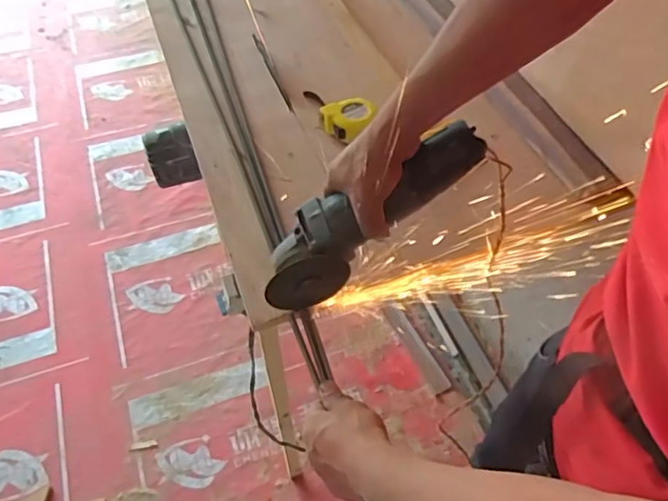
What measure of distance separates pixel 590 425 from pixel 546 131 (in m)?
0.53

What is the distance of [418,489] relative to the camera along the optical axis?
0.38 m

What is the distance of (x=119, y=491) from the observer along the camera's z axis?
1300mm

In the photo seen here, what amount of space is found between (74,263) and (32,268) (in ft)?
0.37

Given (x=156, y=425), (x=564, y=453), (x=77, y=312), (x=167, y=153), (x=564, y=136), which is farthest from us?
(x=77, y=312)

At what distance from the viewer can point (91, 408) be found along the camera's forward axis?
1.41 metres

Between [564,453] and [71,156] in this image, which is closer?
[564,453]

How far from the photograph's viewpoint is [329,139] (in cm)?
82.7

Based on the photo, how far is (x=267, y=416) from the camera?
1.42 metres

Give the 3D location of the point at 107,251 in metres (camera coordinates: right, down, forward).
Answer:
(-0.675, 0.002, 1.719)

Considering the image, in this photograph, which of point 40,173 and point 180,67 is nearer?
point 180,67

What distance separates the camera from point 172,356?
4.987 ft

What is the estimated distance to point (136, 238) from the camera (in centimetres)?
176.9

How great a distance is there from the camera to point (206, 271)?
1.71 meters

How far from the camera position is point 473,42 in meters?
0.45

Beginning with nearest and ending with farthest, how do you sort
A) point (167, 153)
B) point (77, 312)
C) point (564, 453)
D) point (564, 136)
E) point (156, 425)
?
point (564, 453) → point (564, 136) → point (167, 153) → point (156, 425) → point (77, 312)

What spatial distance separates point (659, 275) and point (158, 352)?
1.40m

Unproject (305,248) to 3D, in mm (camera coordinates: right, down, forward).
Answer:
(-30, -2, 602)

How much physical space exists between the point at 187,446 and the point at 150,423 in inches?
4.43

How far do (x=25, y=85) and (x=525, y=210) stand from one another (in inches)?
83.56

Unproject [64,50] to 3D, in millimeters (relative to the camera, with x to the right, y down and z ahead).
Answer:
(-1116, -833, 2397)

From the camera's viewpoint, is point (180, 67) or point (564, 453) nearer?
point (564, 453)

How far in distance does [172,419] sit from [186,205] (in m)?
0.72
